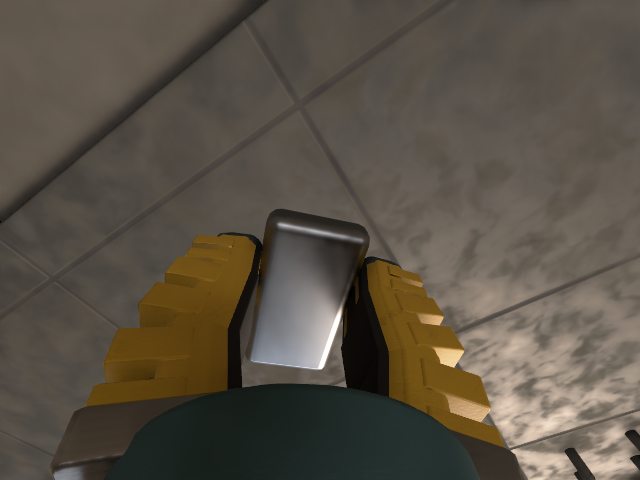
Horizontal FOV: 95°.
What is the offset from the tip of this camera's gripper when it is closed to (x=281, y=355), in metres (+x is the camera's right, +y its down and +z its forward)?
(-0.012, 0.032, 0.017)

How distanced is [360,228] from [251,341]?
70 millimetres

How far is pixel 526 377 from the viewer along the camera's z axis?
1.264 feet

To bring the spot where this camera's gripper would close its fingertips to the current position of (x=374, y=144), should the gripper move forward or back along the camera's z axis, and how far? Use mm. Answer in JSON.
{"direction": "forward", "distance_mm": 123}

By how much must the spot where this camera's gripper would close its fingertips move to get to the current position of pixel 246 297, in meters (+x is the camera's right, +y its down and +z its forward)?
(-0.016, -0.004, -0.031)

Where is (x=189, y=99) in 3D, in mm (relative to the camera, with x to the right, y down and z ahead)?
(-99, -106, 221)

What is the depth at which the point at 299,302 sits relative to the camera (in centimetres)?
11.9

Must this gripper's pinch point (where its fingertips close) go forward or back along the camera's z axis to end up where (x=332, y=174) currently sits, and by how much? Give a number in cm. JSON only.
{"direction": "forward", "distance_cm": 13.4}

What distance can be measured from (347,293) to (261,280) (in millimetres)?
35

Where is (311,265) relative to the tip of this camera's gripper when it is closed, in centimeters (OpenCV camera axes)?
(0.3, -1.2, -0.6)

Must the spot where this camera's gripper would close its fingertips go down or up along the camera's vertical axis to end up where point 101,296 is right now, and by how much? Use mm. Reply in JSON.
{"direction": "down", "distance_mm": 38}

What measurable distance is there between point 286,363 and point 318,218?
73 mm

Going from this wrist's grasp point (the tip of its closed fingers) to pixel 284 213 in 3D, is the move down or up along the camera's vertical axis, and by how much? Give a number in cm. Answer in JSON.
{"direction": "up", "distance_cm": 3.1}

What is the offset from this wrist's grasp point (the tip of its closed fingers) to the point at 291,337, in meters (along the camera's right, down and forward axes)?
(-0.006, 0.022, 0.012)

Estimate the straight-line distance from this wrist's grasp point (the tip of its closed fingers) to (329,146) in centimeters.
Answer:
15.8

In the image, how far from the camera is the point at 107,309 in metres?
0.316

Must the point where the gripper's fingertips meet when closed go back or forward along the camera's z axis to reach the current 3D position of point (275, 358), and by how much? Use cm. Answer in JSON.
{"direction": "forward", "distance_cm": 1.8}

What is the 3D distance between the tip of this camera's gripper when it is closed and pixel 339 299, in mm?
15

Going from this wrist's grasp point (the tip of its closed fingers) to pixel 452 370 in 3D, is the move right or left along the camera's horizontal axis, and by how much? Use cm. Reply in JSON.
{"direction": "right", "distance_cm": 4.0}

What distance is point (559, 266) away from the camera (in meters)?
0.301
